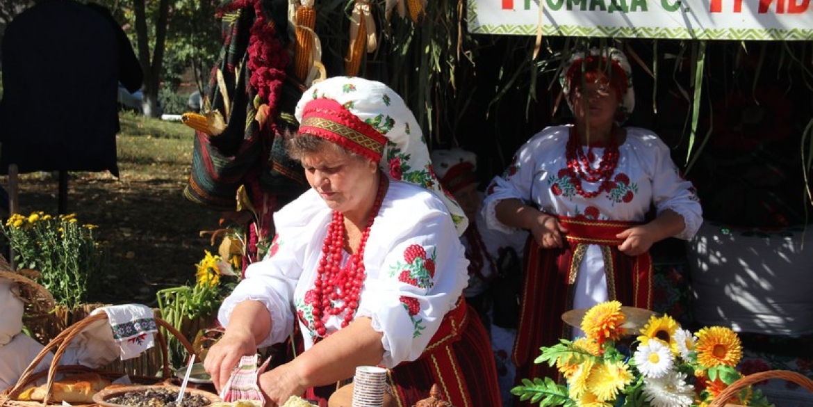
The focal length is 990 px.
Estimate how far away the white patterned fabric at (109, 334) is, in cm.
285.4
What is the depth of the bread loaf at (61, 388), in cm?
263.7
